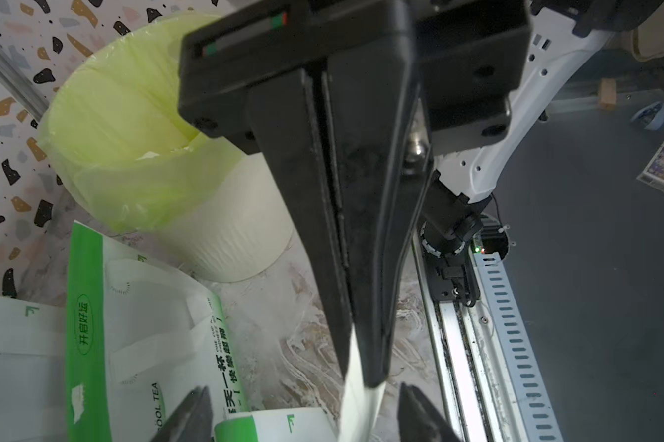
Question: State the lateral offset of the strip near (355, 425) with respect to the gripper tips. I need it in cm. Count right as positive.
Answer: 1.2

